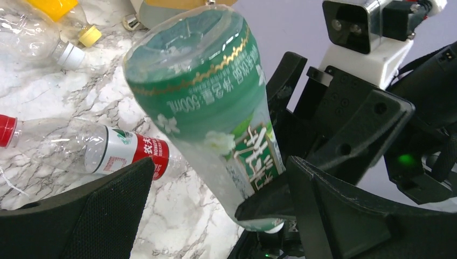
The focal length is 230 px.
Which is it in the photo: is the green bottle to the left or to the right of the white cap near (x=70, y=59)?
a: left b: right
b: right

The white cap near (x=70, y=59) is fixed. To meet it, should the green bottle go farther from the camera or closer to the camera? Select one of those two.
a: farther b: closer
a: farther

